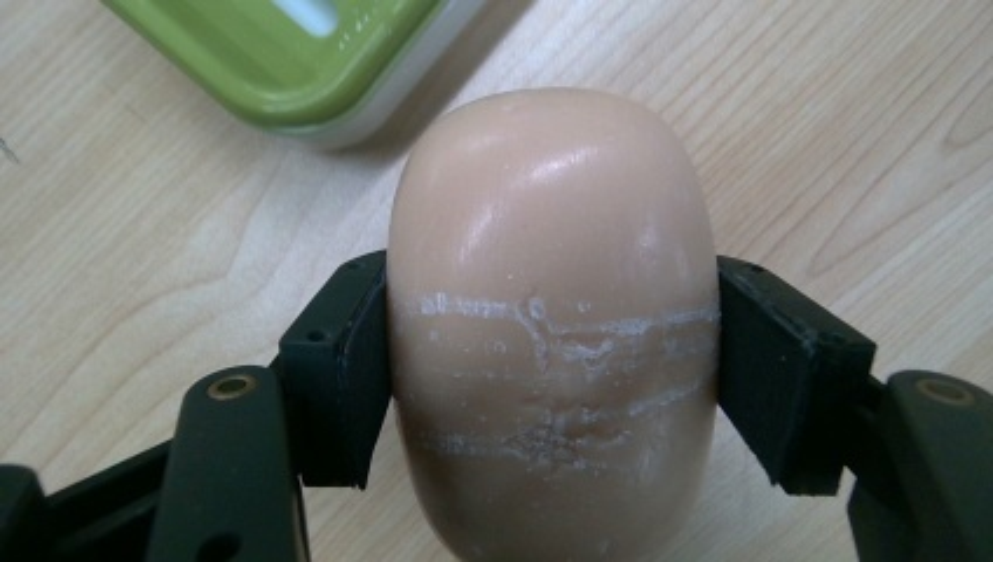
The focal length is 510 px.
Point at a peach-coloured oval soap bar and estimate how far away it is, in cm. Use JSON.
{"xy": [553, 263], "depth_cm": 6.7}
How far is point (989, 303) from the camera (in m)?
0.142
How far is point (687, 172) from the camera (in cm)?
7.7
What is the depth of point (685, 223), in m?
0.074
